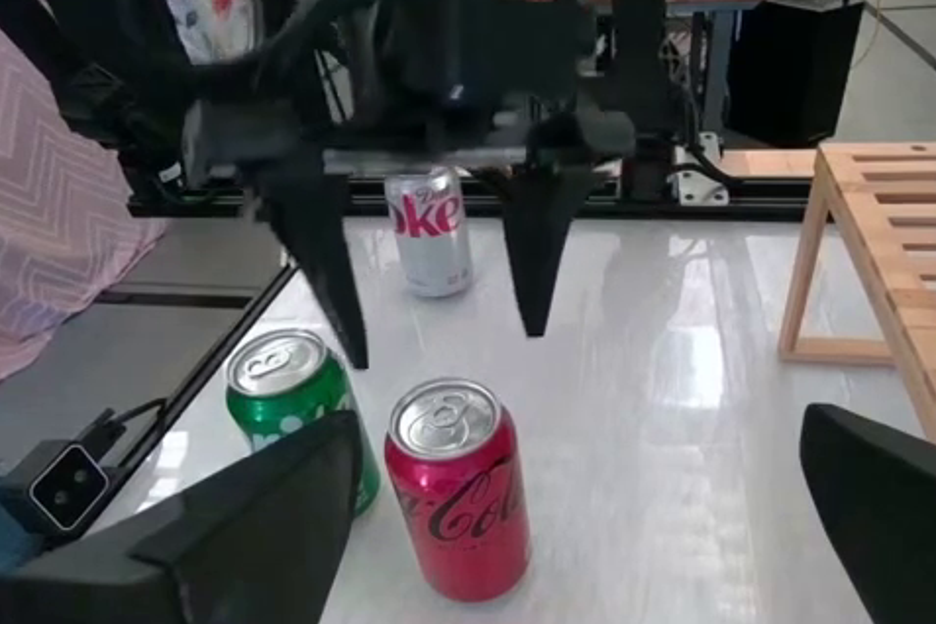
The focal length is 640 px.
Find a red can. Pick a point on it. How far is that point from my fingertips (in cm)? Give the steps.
Where the fingertips would meet: at (586, 447), depth ~ 10.9 cm
Red can: at (454, 466), depth ~ 29.0 cm
Forward = object depth - fingertip depth = 29.0 - 10.9 = 18.1 cm
Right of the fingertips ~ -4.3 cm
Down from the fingertips ~ 3.9 cm
Straight-line distance = sqrt(forward**2 + right**2 + down**2) = sqrt(18.1**2 + (-4.3)**2 + 3.9**2) = 19.0 cm
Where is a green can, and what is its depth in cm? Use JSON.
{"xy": [287, 377], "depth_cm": 33.9}
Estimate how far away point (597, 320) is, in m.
0.569
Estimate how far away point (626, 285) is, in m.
0.608
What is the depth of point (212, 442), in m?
0.484
